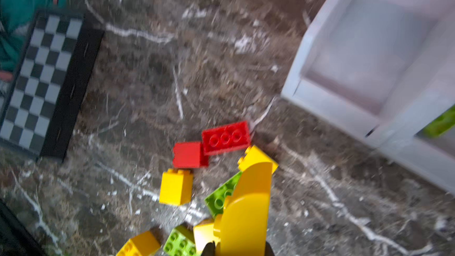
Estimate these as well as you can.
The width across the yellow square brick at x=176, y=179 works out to 42 millimetres.
